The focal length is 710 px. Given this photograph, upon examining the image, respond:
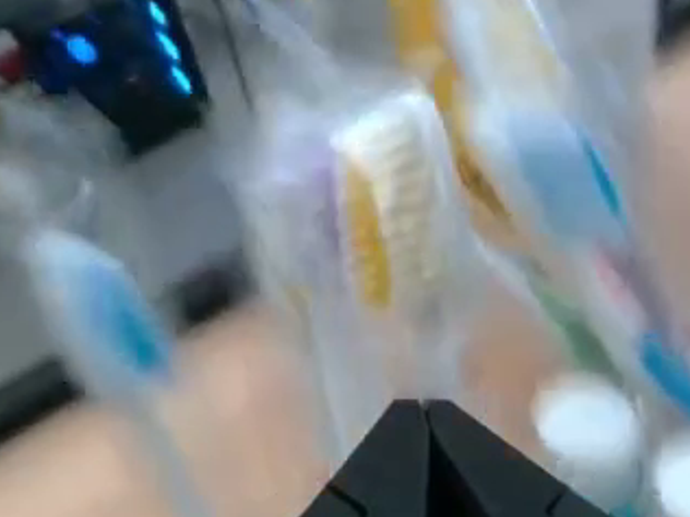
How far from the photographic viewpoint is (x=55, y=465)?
306mm

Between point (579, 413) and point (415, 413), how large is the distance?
0.245ft

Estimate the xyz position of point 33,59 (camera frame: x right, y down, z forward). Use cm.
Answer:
(-90.6, -57.6, 209.7)

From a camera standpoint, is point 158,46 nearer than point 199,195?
No

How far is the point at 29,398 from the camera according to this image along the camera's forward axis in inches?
12.65

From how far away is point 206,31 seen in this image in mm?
2985

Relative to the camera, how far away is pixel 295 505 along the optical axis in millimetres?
265

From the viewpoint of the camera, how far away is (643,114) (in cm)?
29.9

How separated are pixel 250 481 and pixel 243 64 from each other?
2.552m

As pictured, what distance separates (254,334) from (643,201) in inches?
8.14

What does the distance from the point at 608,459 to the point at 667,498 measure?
0.046ft

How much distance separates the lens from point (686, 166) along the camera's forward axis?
37.4 centimetres

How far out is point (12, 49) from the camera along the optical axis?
7.283 feet

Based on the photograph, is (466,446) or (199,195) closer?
(466,446)

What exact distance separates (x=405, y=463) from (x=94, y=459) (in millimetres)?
260

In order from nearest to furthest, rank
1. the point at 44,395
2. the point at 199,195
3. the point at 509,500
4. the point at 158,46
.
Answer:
the point at 509,500 → the point at 44,395 → the point at 199,195 → the point at 158,46

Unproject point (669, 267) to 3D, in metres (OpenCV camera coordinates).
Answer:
(0.148, 0.004, 0.320)

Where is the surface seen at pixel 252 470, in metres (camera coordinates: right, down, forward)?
(-0.038, 0.086, 0.282)

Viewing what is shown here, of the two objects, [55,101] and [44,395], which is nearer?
[44,395]

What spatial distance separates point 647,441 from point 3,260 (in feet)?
7.110

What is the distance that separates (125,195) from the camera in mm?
2161

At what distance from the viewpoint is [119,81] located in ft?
7.320

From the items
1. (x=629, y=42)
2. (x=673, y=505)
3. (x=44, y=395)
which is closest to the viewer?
(x=673, y=505)
